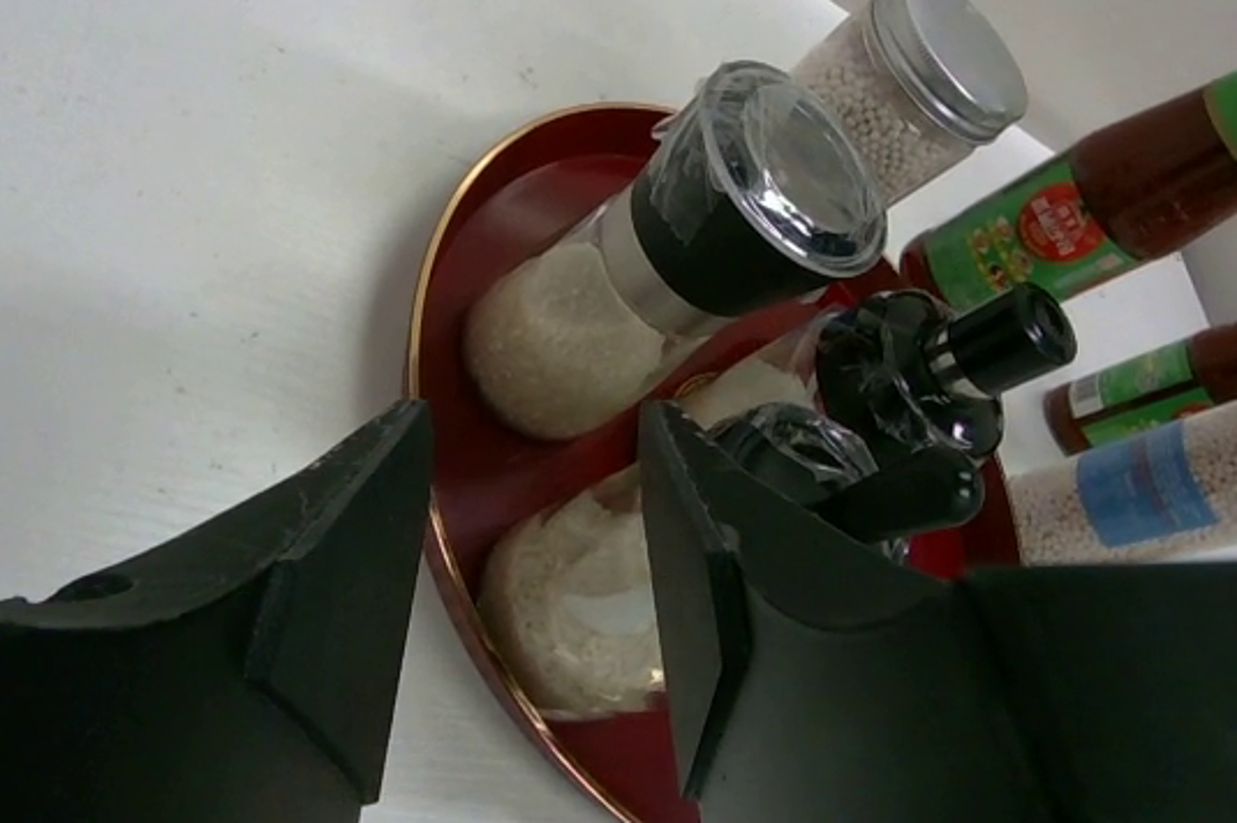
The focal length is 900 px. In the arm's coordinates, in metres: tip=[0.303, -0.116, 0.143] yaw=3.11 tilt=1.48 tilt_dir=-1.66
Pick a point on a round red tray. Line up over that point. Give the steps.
Round red tray: pixel (560, 167)
Spot straight below the gripper: (268, 606)
Gap right in the picture ≈ 0.084 m
Gap up in the picture ≈ 0.191 m
Picture right, in the arm's axes = (cos(yaw), sin(yaw)) = (cos(3.11), sin(3.11)) = (-1.000, 0.032)
Picture up, in the arm's axes = (-sin(yaw), cos(yaw)) = (-0.032, -1.000)
Move = gap right * picture right + gap up * picture up = 0.084 * (-1.000, 0.032) + 0.191 * (-0.032, -1.000) = (-0.090, -0.188) m
Target = tip + move = (0.303, -0.116) + (-0.090, -0.188) = (0.213, -0.304) m
Distance to move = sqrt((-0.090)^2 + (-0.188)^2) = 0.208 m
Lined up already (within 0.02 m)? 0.208 >= 0.02, so no
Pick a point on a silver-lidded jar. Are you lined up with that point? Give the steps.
Silver-lidded jar: pixel (914, 75)
Spot straight below the gripper: (268, 606)
Gap right in the picture ≈ 0.114 m
Gap up in the picture ≈ 0.136 m
Picture right, in the arm's axes = (cos(yaw), sin(yaw)) = (cos(3.11), sin(3.11)) = (-1.000, 0.032)
Picture up, in the arm's axes = (-sin(yaw), cos(yaw)) = (-0.032, -1.000)
Move = gap right * picture right + gap up * picture up = 0.114 * (-1.000, 0.032) + 0.136 * (-0.032, -1.000) = (-0.118, -0.132) m
Target = tip + move = (0.303, -0.116) + (-0.118, -0.132) = (0.185, -0.248) m
Distance to move = sqrt((-0.118)^2 + (-0.132)^2) = 0.177 m
Lined up (within 0.02 m)? 0.177 >= 0.02, so no
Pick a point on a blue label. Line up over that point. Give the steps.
Blue label: pixel (1141, 493)
Spot straight below the gripper: (268, 606)
Gap right in the picture ≈ 0.359 m
Gap up in the picture ≈ 0.089 m
Picture right, in the arm's axes = (cos(yaw), sin(yaw)) = (cos(3.11), sin(3.11)) = (-1.000, 0.032)
Picture up, in the arm's axes = (-sin(yaw), cos(yaw)) = (-0.032, -1.000)
Move = gap right * picture right + gap up * picture up = 0.359 * (-1.000, 0.032) + 0.089 * (-0.032, -1.000) = (-0.362, -0.078) m
Target = tip + move = (0.303, -0.116) + (-0.362, -0.078) = (-0.059, -0.194) m
Distance to move = sqrt((-0.362)^2 + (-0.078)^2) = 0.370 m
Lined up already (within 0.02 m)? 0.370 >= 0.02, so no
